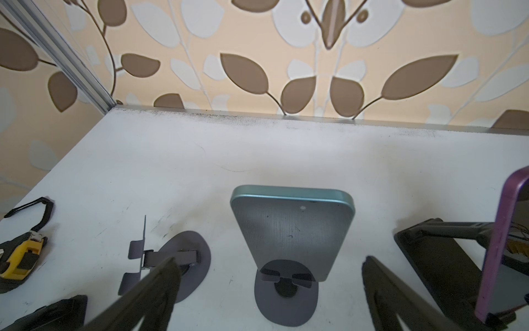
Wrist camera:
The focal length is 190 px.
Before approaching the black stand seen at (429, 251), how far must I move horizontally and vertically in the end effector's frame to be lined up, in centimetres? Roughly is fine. 21 right and 13 down
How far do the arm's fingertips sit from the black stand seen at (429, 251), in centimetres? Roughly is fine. 27
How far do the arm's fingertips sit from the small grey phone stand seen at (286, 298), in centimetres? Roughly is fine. 18
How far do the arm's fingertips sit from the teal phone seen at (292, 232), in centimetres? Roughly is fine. 3
